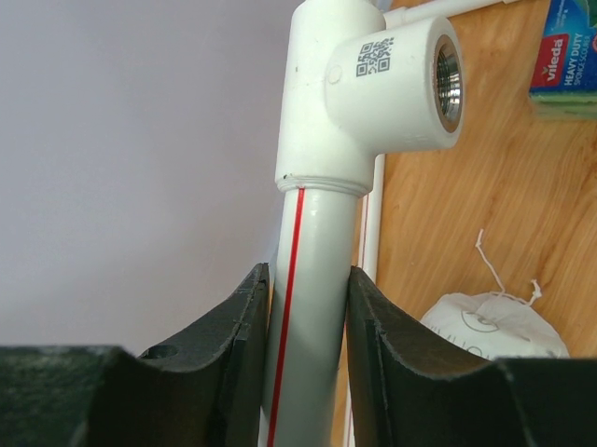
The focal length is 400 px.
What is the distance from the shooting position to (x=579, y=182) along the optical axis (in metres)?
0.41

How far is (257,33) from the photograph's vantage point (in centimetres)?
50.7

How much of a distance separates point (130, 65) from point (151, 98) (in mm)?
39

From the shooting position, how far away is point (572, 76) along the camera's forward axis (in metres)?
0.37

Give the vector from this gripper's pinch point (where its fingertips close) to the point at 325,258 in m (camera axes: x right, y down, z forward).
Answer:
(0.004, -0.008, -0.024)

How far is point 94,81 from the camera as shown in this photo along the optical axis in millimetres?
407

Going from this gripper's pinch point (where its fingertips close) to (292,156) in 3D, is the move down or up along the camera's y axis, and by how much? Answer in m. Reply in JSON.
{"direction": "up", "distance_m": 0.040}

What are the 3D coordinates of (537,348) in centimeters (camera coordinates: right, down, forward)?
(20.2, 10.6, 32.8)

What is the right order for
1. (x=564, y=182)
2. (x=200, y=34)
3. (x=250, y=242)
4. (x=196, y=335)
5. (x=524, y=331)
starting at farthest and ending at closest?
(x=250, y=242) > (x=200, y=34) > (x=564, y=182) > (x=524, y=331) > (x=196, y=335)

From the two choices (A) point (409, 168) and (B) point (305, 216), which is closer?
(B) point (305, 216)

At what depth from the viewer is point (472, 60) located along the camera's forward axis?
501 mm

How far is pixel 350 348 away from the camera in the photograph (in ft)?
0.37

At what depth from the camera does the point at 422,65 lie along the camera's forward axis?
10.3 cm

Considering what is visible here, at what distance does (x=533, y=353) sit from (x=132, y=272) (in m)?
0.45

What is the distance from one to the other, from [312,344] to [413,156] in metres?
0.45

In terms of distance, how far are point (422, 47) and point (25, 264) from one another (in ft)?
1.52

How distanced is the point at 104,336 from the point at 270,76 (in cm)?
40.5

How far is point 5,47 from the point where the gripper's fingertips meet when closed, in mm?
368

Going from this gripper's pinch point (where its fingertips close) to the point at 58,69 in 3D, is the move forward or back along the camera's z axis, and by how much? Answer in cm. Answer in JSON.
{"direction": "forward", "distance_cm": 23.4}

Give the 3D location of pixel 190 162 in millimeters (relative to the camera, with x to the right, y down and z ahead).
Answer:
(-135, -77, 513)

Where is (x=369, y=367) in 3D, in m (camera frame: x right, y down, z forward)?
(0.014, 0.029, 0.080)

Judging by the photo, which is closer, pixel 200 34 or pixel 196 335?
pixel 196 335

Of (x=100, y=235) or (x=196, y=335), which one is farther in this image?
(x=100, y=235)

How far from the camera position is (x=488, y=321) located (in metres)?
0.35

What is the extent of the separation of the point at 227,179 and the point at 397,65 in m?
0.47

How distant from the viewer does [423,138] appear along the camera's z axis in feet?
0.37

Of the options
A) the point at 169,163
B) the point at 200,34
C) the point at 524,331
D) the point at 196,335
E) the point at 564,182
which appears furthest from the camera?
the point at 169,163
